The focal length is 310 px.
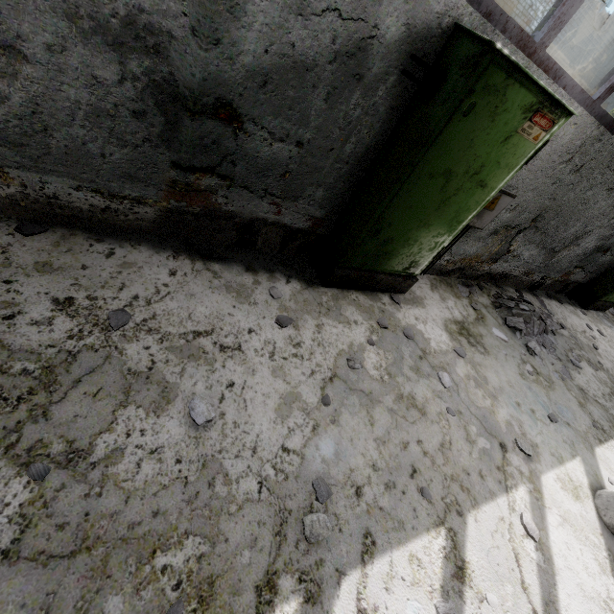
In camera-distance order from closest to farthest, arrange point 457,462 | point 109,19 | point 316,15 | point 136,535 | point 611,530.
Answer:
point 136,535 < point 109,19 < point 316,15 < point 457,462 < point 611,530

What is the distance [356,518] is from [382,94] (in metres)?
3.34

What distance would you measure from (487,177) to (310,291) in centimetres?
214

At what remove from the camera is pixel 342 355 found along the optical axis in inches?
123

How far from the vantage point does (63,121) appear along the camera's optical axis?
83.4 inches

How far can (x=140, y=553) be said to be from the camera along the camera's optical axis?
1.62 metres

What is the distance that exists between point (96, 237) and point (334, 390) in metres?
2.54

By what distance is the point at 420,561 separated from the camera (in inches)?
86.5

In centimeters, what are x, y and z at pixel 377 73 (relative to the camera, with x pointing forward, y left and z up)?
(245, -56, 186)

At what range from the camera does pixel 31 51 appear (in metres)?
1.81

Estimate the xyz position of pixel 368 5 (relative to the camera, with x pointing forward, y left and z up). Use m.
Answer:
(2.10, -0.42, 2.06)

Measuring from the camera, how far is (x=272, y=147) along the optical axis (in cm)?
268

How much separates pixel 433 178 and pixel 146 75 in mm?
2425

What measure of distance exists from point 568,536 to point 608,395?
3.55 metres

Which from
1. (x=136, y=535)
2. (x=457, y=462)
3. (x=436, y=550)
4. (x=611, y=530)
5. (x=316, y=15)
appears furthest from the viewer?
(x=611, y=530)

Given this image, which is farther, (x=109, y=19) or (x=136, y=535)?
(x=109, y=19)

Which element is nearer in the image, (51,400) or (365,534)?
(51,400)

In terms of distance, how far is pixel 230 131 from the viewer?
2.48 m

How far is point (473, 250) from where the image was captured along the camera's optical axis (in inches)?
195

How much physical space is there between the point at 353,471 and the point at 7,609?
1.98 meters

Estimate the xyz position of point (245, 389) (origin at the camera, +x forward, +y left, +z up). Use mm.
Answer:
(2441, 492, -660)

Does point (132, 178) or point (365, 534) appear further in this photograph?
point (132, 178)

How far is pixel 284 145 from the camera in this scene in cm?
270
